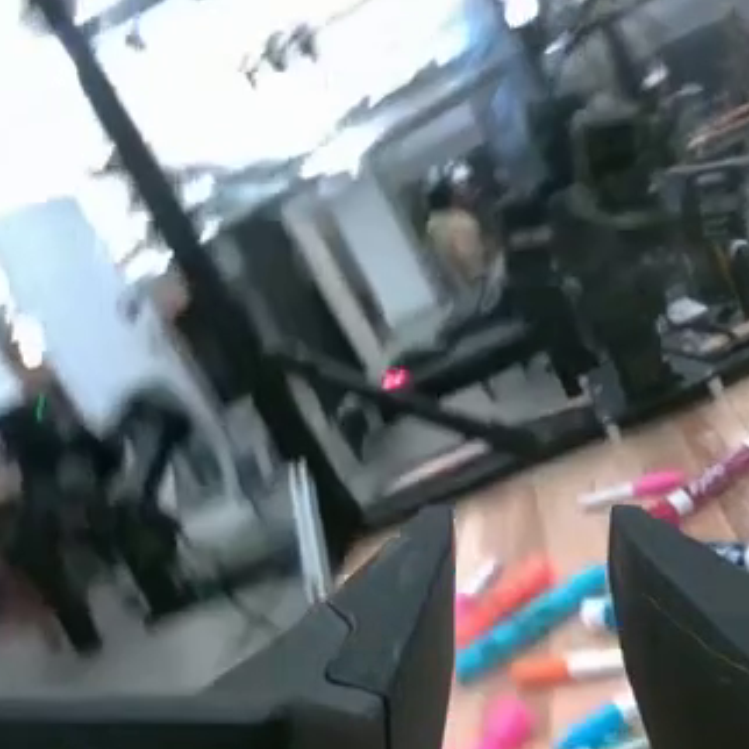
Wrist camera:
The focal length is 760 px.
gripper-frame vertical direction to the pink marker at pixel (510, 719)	down
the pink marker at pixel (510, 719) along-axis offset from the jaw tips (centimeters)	22
